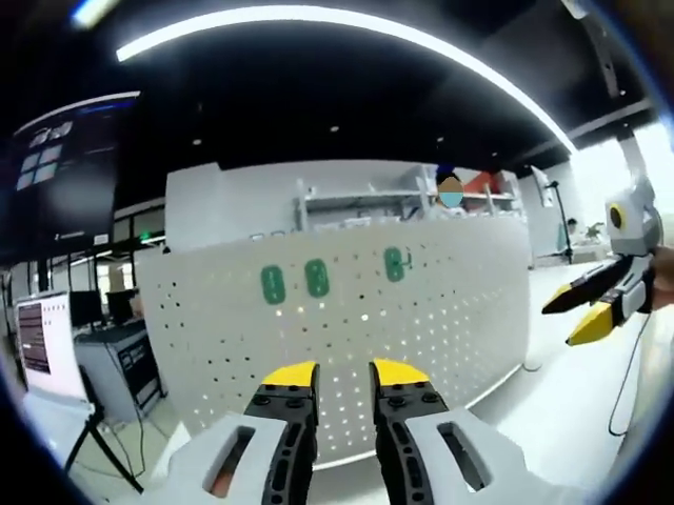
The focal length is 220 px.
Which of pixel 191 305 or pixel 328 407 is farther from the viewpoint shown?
pixel 328 407

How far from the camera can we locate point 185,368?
21.2 cm

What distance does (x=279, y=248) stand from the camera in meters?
0.256

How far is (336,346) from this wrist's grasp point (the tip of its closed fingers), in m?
0.153

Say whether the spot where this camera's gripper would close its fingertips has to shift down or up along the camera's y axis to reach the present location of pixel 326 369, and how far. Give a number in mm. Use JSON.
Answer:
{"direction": "down", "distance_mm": 93}

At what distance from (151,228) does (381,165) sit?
12.463 feet

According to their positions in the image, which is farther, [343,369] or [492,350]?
[492,350]

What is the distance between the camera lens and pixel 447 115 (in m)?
2.228

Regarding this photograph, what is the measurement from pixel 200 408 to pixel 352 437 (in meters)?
0.226

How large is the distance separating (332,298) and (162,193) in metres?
3.650

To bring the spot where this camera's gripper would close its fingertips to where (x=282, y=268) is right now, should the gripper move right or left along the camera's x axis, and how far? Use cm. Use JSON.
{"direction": "left", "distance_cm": 6.6}

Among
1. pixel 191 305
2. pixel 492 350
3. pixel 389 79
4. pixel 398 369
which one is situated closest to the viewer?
pixel 398 369

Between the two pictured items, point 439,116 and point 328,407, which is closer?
point 328,407

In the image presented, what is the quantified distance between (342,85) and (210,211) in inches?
82.16

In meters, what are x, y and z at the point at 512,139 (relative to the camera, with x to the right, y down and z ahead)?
(2.997, -2.065, 2.644)

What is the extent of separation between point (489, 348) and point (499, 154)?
4406 millimetres

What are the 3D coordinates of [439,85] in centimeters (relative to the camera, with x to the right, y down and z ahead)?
(108.5, -189.0, 174.6)

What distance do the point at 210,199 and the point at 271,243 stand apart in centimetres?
274.8

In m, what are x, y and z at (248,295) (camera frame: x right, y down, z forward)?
(-0.108, 0.044, 0.243)

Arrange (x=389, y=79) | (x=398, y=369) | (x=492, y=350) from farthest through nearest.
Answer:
(x=389, y=79) → (x=492, y=350) → (x=398, y=369)

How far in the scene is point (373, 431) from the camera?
26.8 centimetres

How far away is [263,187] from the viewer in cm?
266.7

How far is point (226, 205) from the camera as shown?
8.215 feet

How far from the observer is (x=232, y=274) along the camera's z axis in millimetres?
240

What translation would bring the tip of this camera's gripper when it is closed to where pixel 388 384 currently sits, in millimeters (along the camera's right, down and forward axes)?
(21, 0, -47)

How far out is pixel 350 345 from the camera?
269mm

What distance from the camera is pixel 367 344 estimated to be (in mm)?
275
